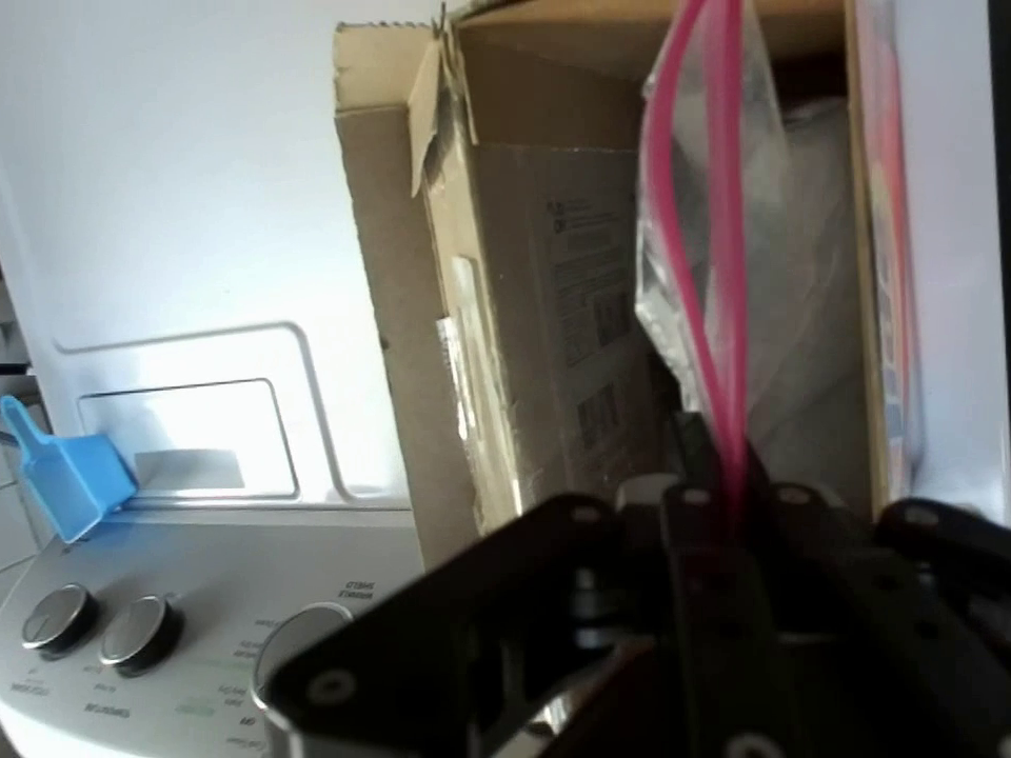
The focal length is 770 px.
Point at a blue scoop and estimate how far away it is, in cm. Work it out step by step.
Position in the image: (75, 475)
Edge pixels: (23, 479), (90, 435)
Size in pixels = √((90 - 23)² + (479 - 435)²) = 80 px
Actual size ≈ 6.4 cm
Distance = focal length × actual size / size in pixels = 770 × 6.4 / 80 = 61.6 cm
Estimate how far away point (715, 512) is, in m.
0.123
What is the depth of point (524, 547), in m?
0.111
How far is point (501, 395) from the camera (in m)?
0.235
